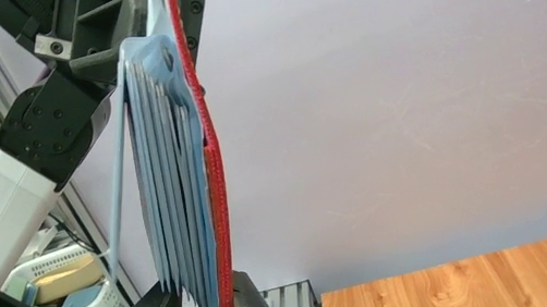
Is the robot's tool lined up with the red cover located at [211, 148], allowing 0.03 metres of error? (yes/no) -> no
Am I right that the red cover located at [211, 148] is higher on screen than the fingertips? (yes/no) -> yes
